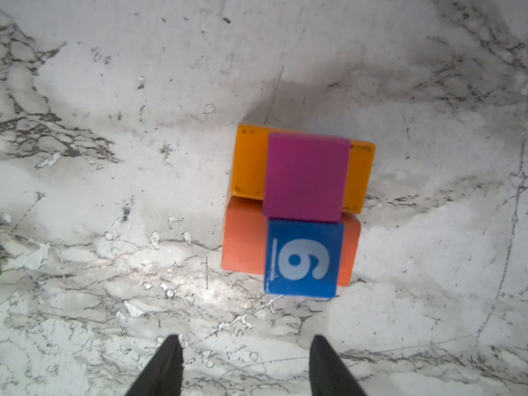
Operator: Work out whether the orange slab near column 246, row 222 or the magenta block is the more distant one.
A. the orange slab B. the magenta block
Robot: A.
Operator: Looking at the magenta block, how wide is it?
A. 1.1 inches B. 2.5 inches C. 11.2 inches D. 5.3 inches
Robot: A.
Operator: how far apart the orange slab near column 246, row 222 and the magenta block near column 308, row 160
A. 1.5 inches B. 1.0 inches C. 2.4 inches
Robot: A.
